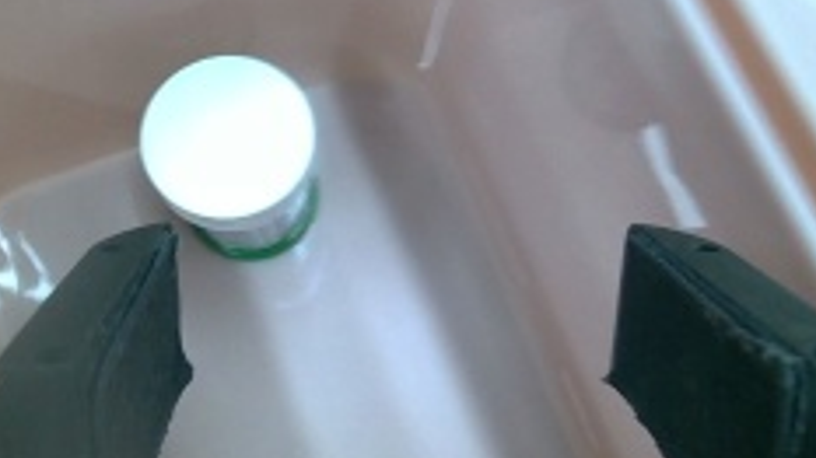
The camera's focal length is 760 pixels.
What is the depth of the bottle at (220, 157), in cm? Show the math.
Actual size ≈ 4.0 cm
Edges: (141, 157), (316, 157)
Size in pixels = 316 − 141 = 175 px
Distance = focal length × actual size ÷ size in pixels = 760 × 4.0 ÷ 175 = 17.4 cm
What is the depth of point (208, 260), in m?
0.23
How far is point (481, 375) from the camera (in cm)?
22.1
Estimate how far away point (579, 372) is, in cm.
21.2
